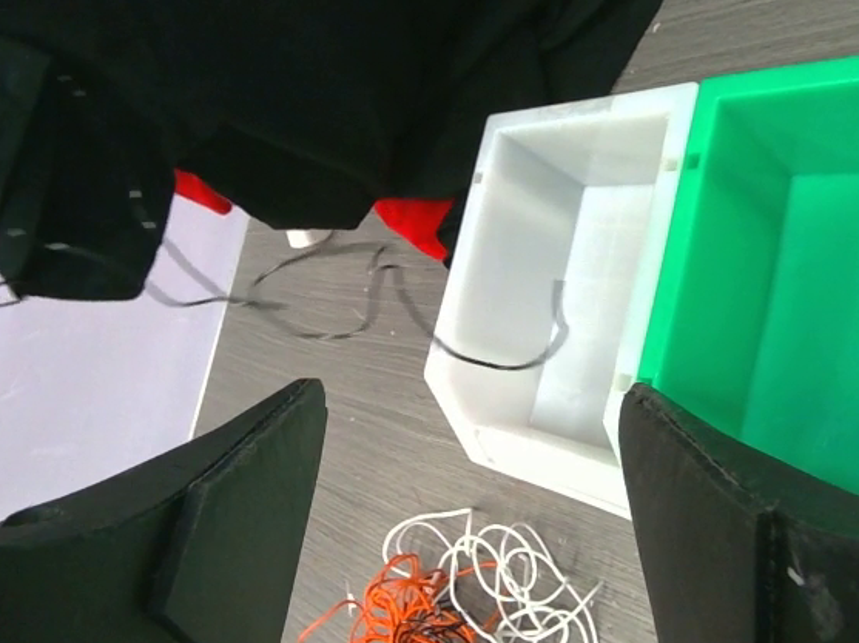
The depth of the white bin seen at (577,168) is three hundred sixty-nine millimetres.
To line the gripper up with the white bin seen at (577,168), it needs to move fifty-seven millimetres right.
